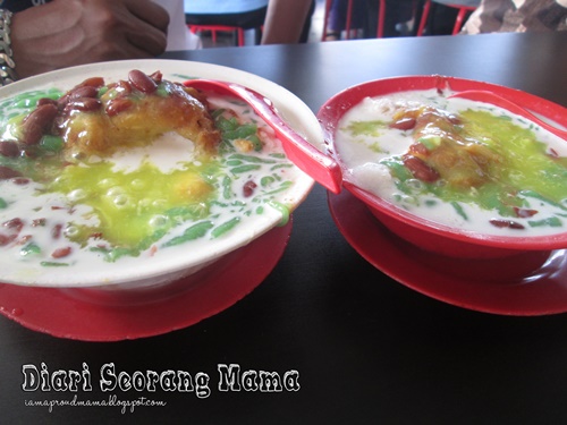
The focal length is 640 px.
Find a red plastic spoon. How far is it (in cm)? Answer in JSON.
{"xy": [284, 133], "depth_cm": 33.3}
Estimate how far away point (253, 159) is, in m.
0.350
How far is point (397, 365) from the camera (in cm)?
30.2
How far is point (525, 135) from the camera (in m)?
0.393
